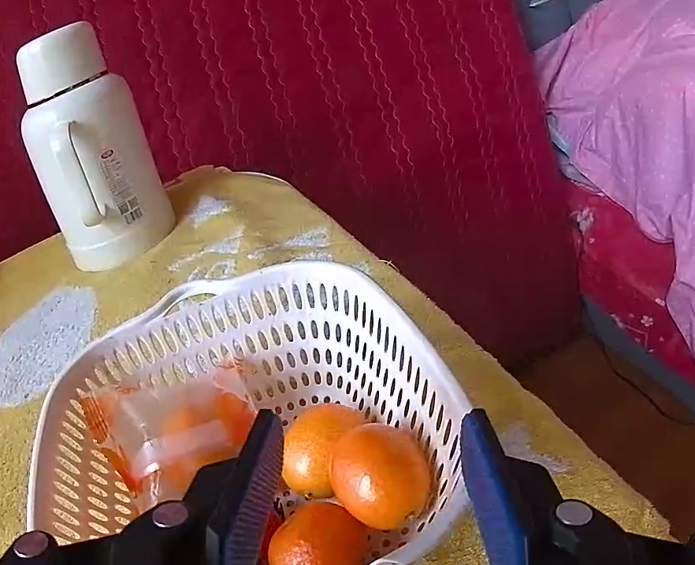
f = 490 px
Work out which of the point at (258,328) and the point at (417,229) is closer to the camera. Answer in a sentence.
Answer: Of the point at (417,229) and the point at (258,328), the one nearer the lens is the point at (258,328).
Work out which of the point at (352,42) and the point at (562,27) is closer to the camera. Answer in a sentence.
Answer: Of the point at (562,27) and the point at (352,42), the one nearer the lens is the point at (352,42).
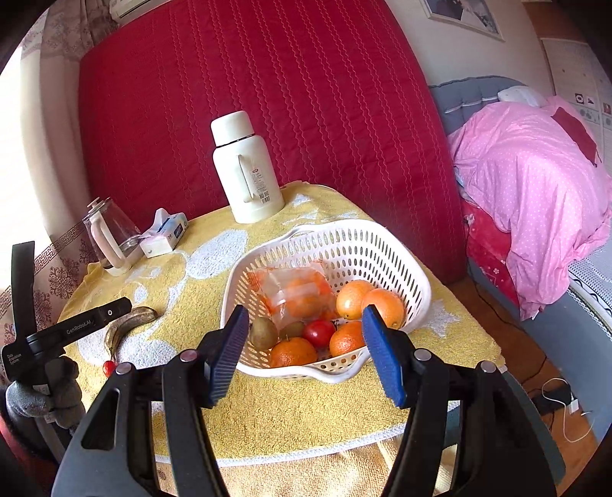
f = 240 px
Work out which of the point at (399,266) and the point at (426,269) is closer to the camera. Answer in a sentence.
Answer: Of the point at (426,269) and the point at (399,266), the one nearer the lens is the point at (399,266).
Work out which of the point at (372,246) and the point at (453,167) is closer to the camera. Answer in a sentence.
Answer: Of the point at (453,167) and the point at (372,246), the one nearer the lens is the point at (372,246).
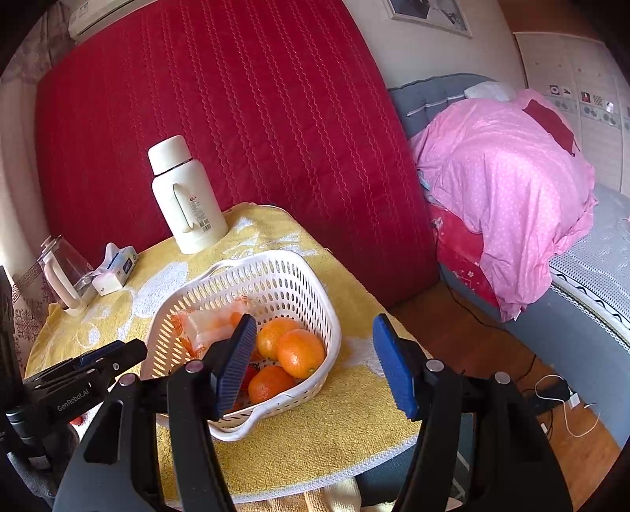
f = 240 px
Work out which of the point at (163,109) and the point at (305,263) is closer to the camera. Answer in a sentence.
Answer: Of the point at (305,263) and the point at (163,109), the one nearer the lens is the point at (305,263).
Work out which of the point at (277,140) and the point at (455,77) is closer to the camera. Answer in a sentence.
Answer: Of the point at (455,77) and the point at (277,140), the one nearer the lens is the point at (277,140).
